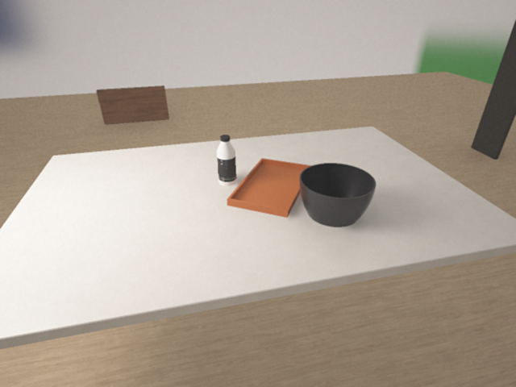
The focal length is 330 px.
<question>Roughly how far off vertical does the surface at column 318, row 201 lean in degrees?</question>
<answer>5°.</answer>
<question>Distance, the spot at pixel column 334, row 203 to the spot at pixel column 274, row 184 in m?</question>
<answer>0.302 m.</answer>
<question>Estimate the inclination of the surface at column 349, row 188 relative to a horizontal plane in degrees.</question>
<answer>72°.</answer>
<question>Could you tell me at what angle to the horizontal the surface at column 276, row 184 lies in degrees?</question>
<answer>0°.</answer>
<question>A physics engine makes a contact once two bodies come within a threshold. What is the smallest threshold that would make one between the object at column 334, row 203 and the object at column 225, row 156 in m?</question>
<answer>0.233 m.</answer>
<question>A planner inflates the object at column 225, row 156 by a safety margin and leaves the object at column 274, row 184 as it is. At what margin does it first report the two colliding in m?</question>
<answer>0.029 m.</answer>
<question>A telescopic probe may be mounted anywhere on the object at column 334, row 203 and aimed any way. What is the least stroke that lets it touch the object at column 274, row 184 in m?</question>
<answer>0.028 m.</answer>
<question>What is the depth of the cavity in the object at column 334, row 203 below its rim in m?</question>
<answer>0.104 m.</answer>
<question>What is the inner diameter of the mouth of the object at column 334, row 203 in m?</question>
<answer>0.194 m.</answer>
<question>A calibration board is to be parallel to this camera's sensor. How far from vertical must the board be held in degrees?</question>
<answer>31°.</answer>
